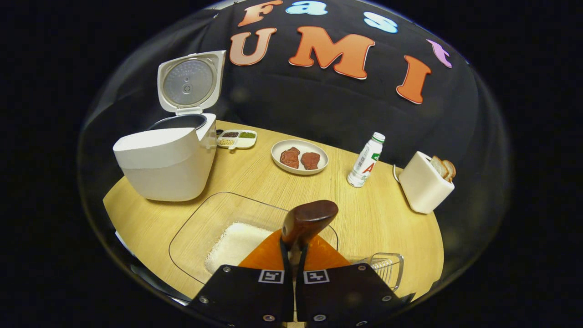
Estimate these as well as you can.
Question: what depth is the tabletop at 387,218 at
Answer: approximately 31.8 centimeters

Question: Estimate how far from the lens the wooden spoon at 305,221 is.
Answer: approximately 8.5 centimeters

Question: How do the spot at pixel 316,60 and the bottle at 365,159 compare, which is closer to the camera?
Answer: the bottle at 365,159

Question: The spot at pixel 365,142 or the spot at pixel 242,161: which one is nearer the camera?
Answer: the spot at pixel 242,161

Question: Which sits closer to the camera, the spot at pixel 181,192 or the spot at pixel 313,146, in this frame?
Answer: the spot at pixel 181,192

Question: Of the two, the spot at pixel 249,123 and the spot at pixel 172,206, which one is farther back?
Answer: the spot at pixel 249,123

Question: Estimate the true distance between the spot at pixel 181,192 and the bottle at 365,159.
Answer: approximately 47.5 centimeters

